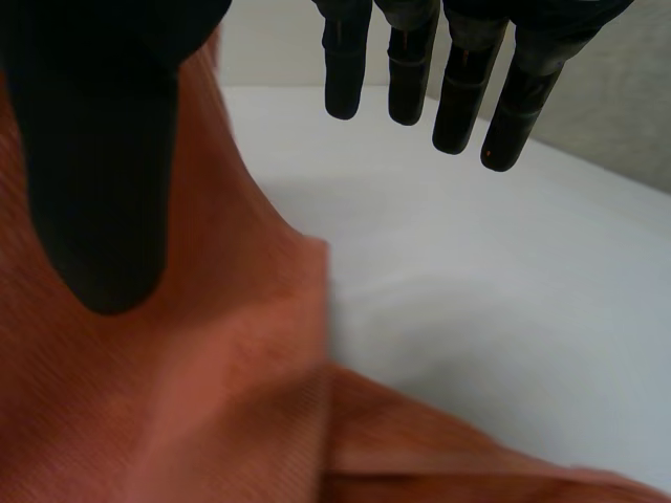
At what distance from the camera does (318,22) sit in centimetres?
87.3
